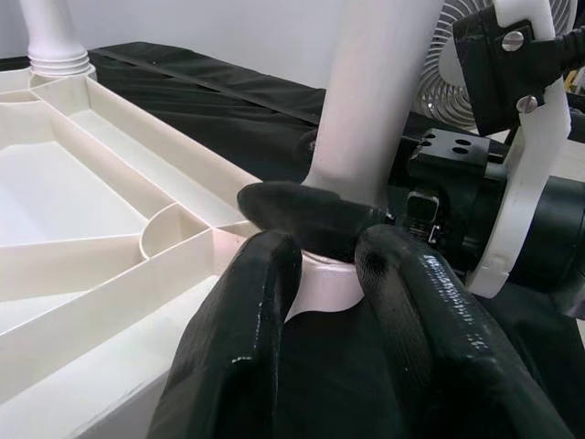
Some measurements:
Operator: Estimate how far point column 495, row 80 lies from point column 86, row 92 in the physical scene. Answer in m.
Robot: 0.330 metres.
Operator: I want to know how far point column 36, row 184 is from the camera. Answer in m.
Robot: 0.239 metres.
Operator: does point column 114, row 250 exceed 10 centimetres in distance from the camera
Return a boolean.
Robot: True
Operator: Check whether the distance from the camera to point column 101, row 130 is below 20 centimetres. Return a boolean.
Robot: False
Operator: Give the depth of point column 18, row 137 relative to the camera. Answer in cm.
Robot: 27.4 centimetres.
